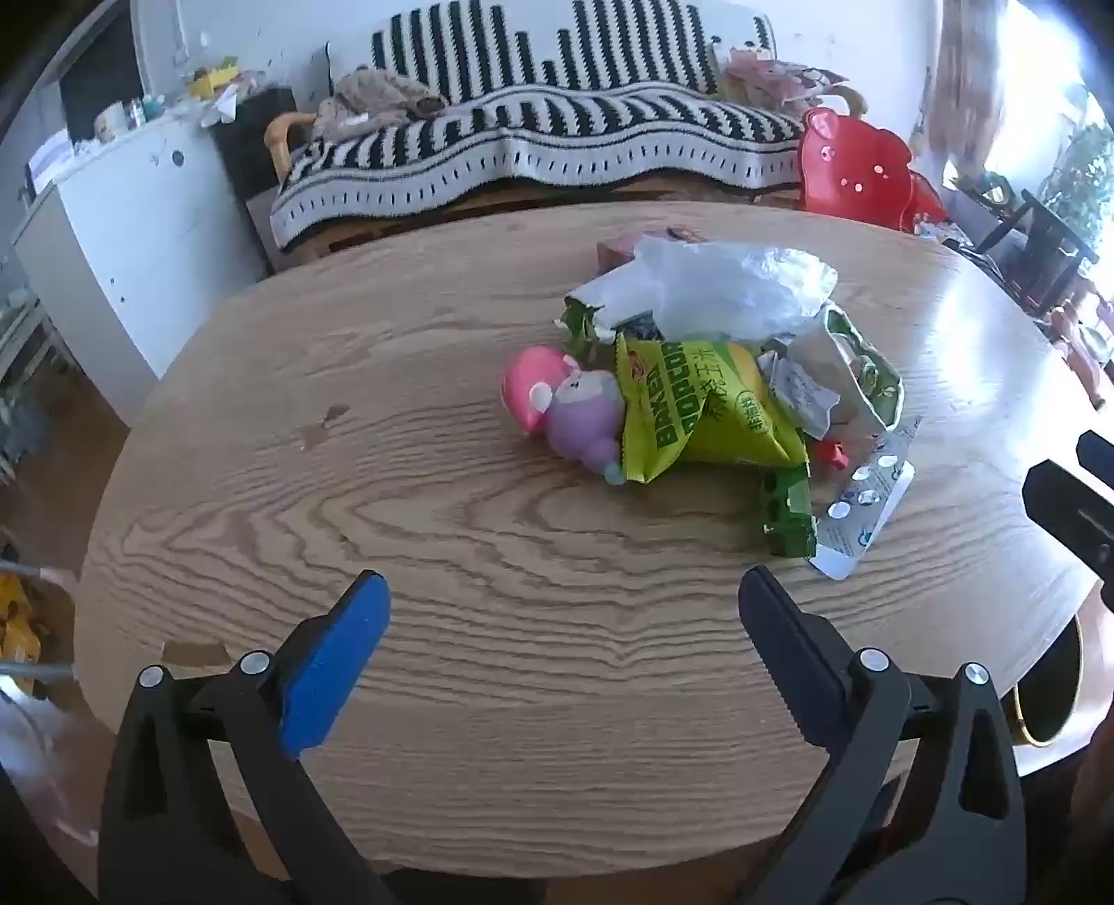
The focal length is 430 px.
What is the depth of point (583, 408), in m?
0.20
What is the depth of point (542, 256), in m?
0.35
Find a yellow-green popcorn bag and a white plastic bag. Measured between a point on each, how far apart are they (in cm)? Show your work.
Yellow-green popcorn bag: pixel (697, 400), depth ≈ 17.1 cm
White plastic bag: pixel (764, 290), depth ≈ 17.6 cm
Gap in the image plane ≈ 6.8 cm
Depth gap = 17.6 − 17.1 = 0.5 cm
Distance = √(gap in the image plane² + depth gap²) = √(6.8² + 0.5²) = 6.8 cm
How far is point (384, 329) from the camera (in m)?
0.31
